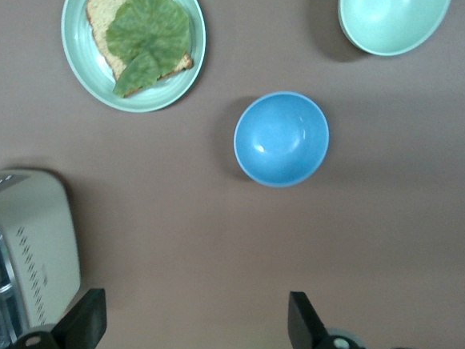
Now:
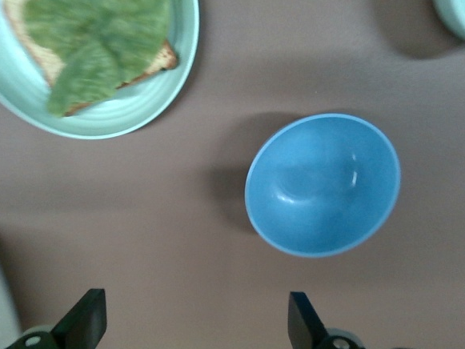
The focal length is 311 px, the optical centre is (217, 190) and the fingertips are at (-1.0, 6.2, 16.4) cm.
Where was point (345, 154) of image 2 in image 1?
[295, 118]
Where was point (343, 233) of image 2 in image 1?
[298, 170]
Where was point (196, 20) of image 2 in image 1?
[204, 40]
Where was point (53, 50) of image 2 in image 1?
[119, 58]
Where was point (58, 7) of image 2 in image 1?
[125, 33]
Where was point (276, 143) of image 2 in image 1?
[251, 111]
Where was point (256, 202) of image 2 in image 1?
[241, 151]
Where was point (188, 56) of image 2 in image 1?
[199, 61]
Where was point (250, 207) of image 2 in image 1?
[238, 154]
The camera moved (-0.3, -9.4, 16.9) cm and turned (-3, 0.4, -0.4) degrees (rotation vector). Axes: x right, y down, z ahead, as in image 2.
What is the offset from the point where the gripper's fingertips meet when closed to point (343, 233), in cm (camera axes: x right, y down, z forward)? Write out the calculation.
In image 1: (298, 170)
Lens distortion: small
Without the rotation = (298, 170) rotated by (3, -0.4, 0.4) degrees = (296, 154)
Disparity in y = 154 - 233 = -79 px
Pixels from centre = 154 - 190 = -36 px
Depth = (focal length × move down - pixels from centre × move ahead) / disparity = (311 × (-9.4) - (-36) × 16.9) / (-79) = (-2923.4 - (-608.4)) / (-79) = -2315 / (-79) = 29.3 cm
Right of the camera ≈ 12.0 cm
Down from the camera ≈ 4.0 cm
From the fingertips = (right, down, depth) - fingertips = (12.0, 4.0, 29.3) - (-1.0, 6.2, 16.4) = (13.0, -2.2, 12.9) cm
Would the fingertips close on that exact spot? no
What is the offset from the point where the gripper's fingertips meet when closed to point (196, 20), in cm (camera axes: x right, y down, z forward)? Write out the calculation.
In image 1: (204, 40)
Lens distortion: small
Without the rotation = (204, 40) rotated by (3, -0.4, 0.4) degrees = (203, 19)
Disparity in x = 203 - 196 = 7 px, too small to triangulate
Depth ≈ 24.5 cm
Right of the camera = (x - centre x) × depth / focal length = (196 - 217) × 24.5 / 311 = -1.7 cm
Down from the camera = (y - centre y) × depth / focal length = (20 - 190) × 24.5 / 311 = -13.4 cm
From the fingertips = (right, down, depth) - fingertips = (-1.7, -13.4, 24.5) - (-1.0, 6.2, 16.4) = (-0.7, -19.6, 8.1) cm
Would the fingertips close on that exact spot? no
